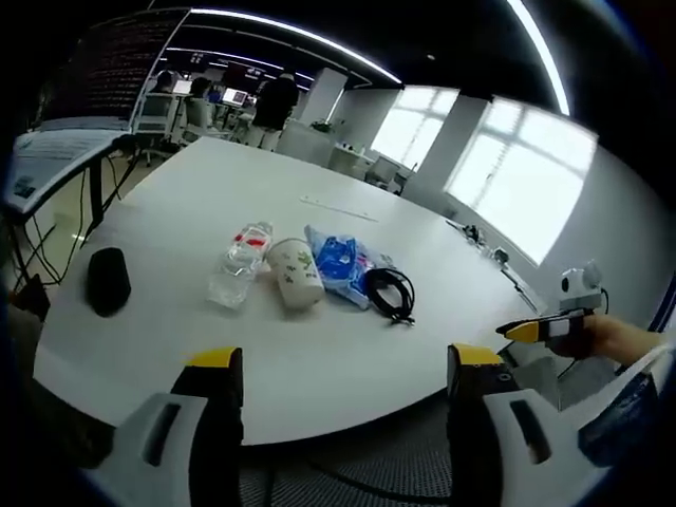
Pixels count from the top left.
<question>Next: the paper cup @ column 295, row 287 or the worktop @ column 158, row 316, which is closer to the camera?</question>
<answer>The worktop.</answer>
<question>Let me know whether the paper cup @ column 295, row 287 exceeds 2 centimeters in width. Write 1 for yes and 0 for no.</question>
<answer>1</answer>
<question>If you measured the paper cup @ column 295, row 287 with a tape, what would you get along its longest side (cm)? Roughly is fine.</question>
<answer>10 centimeters.</answer>
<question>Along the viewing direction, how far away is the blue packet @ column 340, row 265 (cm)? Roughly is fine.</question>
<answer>38 centimeters.</answer>
